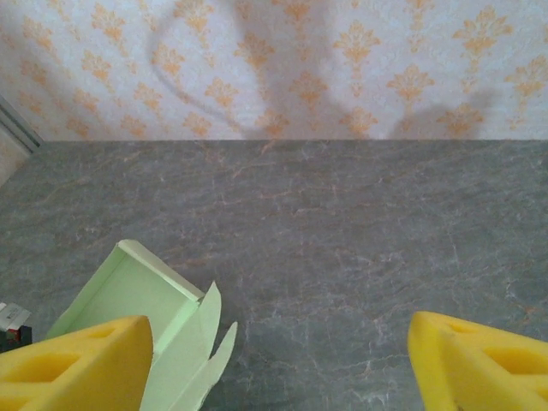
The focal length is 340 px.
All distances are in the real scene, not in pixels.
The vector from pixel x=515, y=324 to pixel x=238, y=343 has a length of 11.4 in.
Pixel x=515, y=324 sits 13.1 in from the camera.
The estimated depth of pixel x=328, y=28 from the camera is 16.7 in.
